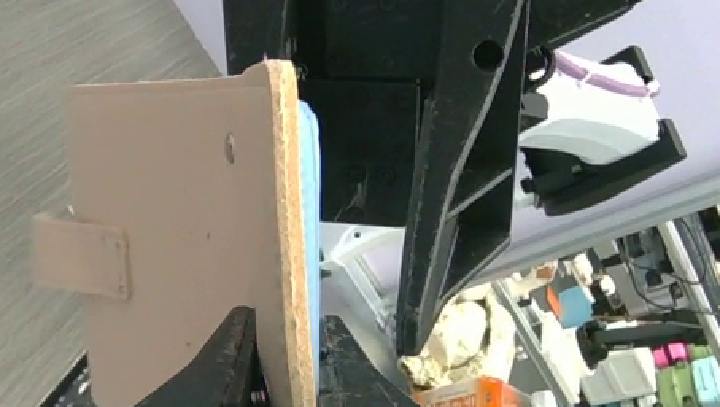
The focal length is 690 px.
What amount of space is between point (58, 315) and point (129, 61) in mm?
319

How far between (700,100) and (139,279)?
2.541 ft

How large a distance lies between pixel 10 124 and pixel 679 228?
0.848 meters

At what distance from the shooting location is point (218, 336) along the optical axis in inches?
4.63

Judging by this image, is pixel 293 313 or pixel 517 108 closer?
pixel 293 313

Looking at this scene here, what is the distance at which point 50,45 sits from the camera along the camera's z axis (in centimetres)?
63.8

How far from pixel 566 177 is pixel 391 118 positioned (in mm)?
367

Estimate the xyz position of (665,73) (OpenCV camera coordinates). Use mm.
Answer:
(333, -142, 797)

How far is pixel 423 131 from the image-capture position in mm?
187

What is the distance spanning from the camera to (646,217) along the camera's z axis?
858 millimetres

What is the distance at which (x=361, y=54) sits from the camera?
0.216m

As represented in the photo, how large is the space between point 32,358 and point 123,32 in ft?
1.288

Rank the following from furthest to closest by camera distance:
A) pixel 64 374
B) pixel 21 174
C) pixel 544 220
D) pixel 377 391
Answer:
pixel 544 220 → pixel 21 174 → pixel 64 374 → pixel 377 391

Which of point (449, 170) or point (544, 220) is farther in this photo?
point (544, 220)

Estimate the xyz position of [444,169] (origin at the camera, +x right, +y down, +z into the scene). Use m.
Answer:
(0.021, -0.009, 0.179)

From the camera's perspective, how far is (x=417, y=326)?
16.5 cm

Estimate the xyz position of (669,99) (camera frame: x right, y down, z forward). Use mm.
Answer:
(343, -115, 807)

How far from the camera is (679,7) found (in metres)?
0.765

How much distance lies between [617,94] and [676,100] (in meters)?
0.363

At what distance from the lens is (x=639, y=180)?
0.554m

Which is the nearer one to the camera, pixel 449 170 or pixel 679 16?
pixel 449 170

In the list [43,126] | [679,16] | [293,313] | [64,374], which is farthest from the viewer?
[679,16]

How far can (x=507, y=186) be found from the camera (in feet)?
0.725
